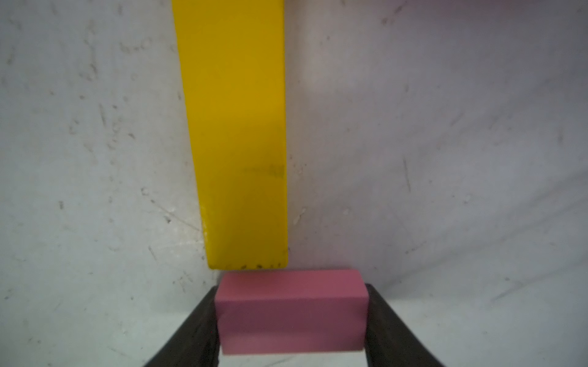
For alignment with the yellow block at pixel (x=229, y=32), is a left correction of the hand required?
=> yes
gap between jaw tips and the light pink block at pixel (x=280, y=311)?
=> 1.4 cm
Camera-to-yellow block at pixel (x=229, y=32) range?
=> 5.7 cm
Up or down in the image to point at the yellow block at pixel (x=229, y=32)?
=> up
